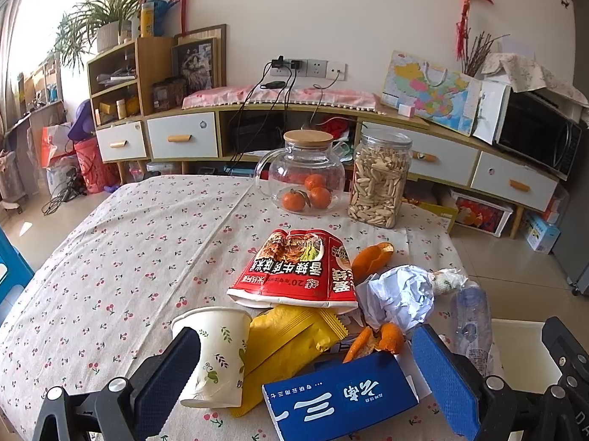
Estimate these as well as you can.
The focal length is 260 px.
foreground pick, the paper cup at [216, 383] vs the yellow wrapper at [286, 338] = the paper cup
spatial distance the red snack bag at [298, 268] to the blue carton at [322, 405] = 12.9 centimeters
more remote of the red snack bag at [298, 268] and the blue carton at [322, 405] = the red snack bag
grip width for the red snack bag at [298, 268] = 11.3 centimeters
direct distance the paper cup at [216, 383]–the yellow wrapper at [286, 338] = 7.4 centimeters
